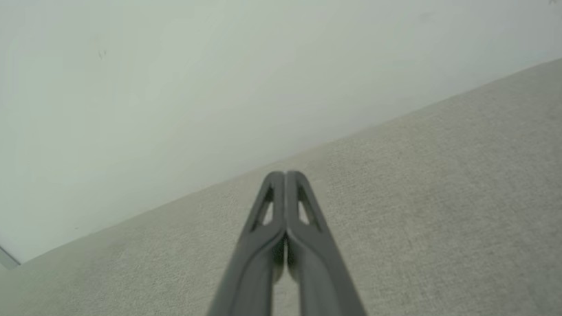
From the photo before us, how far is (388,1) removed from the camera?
0.55 meters

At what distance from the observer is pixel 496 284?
19.9 centimetres

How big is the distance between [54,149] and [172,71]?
35.2cm

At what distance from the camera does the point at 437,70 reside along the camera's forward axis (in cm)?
59.9

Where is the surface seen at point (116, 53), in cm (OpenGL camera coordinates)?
(-30.8, 19.5, -63.0)

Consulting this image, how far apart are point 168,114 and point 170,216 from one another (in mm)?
267

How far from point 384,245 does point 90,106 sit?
26.03 inches

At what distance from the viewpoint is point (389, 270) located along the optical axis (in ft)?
0.78

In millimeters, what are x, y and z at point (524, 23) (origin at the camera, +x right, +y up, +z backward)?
(405, 224, -553)

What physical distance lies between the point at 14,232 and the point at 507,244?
1125 mm

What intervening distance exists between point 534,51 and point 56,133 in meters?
0.95

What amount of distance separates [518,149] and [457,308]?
0.17 metres

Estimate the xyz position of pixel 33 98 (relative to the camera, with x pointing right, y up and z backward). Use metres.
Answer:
(-0.514, 0.124, -0.690)

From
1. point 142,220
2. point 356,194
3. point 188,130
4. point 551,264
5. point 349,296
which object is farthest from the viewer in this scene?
point 188,130

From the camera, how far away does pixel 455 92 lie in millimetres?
616

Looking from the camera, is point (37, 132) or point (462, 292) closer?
point (462, 292)

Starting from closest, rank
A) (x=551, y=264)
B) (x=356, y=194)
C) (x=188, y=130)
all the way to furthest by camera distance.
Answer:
(x=551, y=264), (x=356, y=194), (x=188, y=130)

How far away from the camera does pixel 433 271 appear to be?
0.22 metres

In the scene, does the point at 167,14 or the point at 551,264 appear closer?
the point at 551,264

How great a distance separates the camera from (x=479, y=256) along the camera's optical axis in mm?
219

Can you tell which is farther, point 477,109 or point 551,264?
point 477,109

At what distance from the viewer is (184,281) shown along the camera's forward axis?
330 millimetres

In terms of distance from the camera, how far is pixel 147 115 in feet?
2.25
